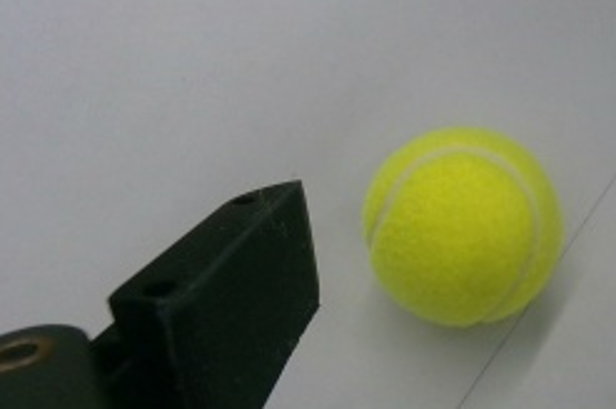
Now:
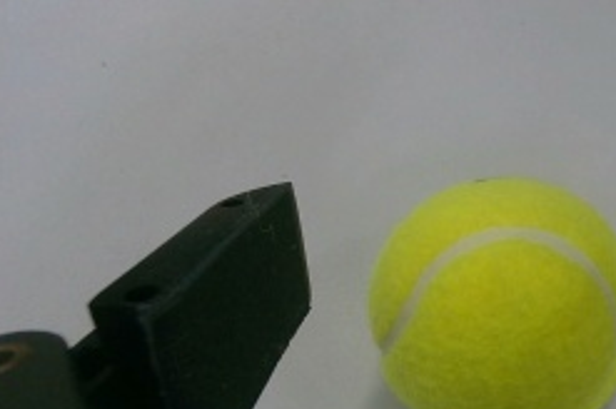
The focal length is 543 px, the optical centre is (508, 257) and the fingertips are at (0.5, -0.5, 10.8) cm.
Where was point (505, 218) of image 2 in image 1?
[467, 141]
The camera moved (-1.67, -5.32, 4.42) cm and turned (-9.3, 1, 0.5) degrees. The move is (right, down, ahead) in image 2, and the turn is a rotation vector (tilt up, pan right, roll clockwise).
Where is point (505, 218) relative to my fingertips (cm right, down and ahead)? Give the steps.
Same point in image 1: (467, 141)
Lens distortion: small
Corrected for the turn = (467, 141) rotated by (9.3, -1, -0.5) degrees = (454, 45)
Parallax in y = 45 - 218 = -173 px
Pixels from centre = 45 - 257 = -212 px
Depth = (focal length * move down - pixels from centre * move ahead) / parallax = (543 * (-5.32) - (-212) * 4.42) / (-173) = (-2888.76 - (-937.04)) / (-173) = -1951.72 / (-173) = 11.3 cm
Right of the camera = (x - centre x) * depth / focal length = (505 - 508) * 11.3 / 543 = -0.1 cm
Down from the camera = (y - centre y) * depth / focal length = (218 - 257) * 11.3 / 543 = -0.8 cm
From the fingertips = (right, down, depth) - fingertips = (-0.1, -0.8, 11.3) - (0.5, -0.5, 10.8) = (-0.6, -0.3, 0.5) cm
Between the fingers? maybe
